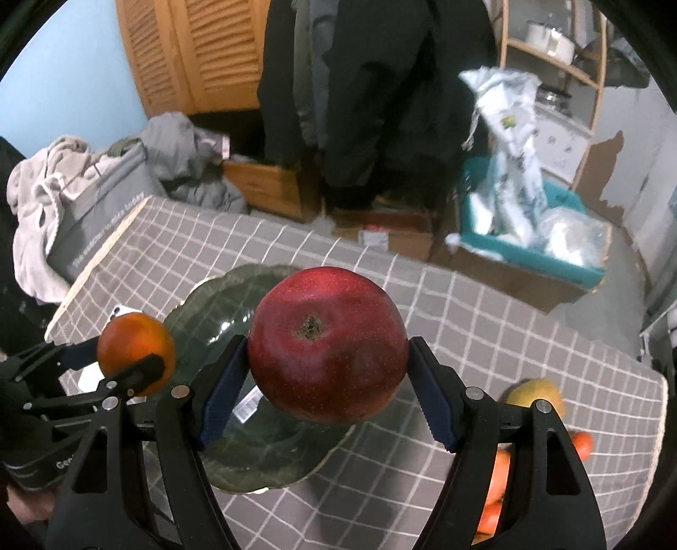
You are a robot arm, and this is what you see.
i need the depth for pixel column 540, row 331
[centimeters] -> 24.1 centimeters from the camera.
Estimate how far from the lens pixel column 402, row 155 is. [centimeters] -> Pixel column 402, row 155 sits about 52.5 centimeters away.
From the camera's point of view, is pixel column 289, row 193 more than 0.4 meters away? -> yes
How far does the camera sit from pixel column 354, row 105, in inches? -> 15.2 inches.
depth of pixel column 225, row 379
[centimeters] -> The depth is 8.3 centimeters.
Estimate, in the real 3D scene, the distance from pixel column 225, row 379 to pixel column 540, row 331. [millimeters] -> My estimate is 343 millimeters.
